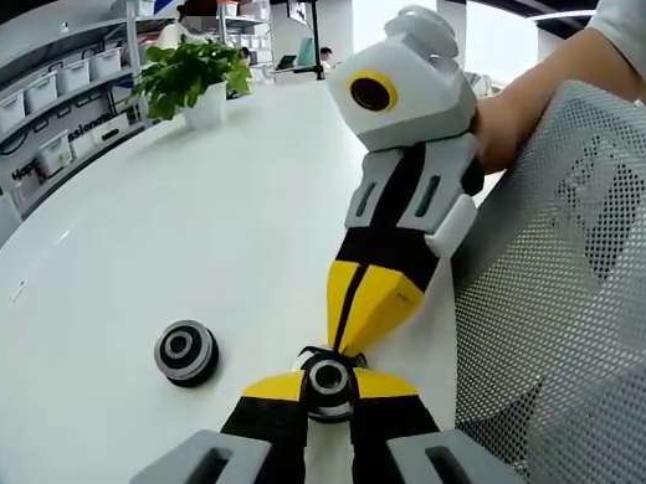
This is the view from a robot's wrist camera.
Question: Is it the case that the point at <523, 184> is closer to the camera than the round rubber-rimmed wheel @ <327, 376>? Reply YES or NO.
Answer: NO.

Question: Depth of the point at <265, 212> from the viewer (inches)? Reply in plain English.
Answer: The point at <265, 212> is at a depth of 10.8 inches.

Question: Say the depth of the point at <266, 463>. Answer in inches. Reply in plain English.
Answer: The range from the camera to the point at <266, 463> is 1.8 inches.

